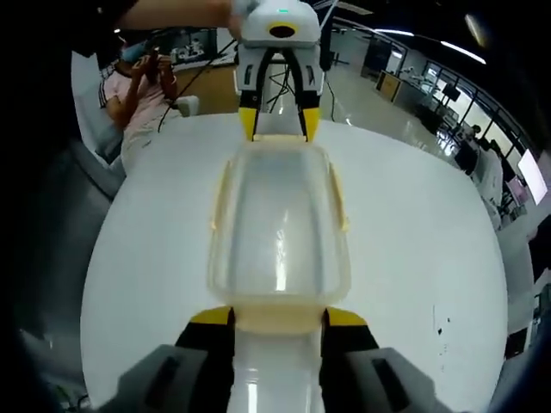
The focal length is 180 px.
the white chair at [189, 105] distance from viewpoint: 72 cm
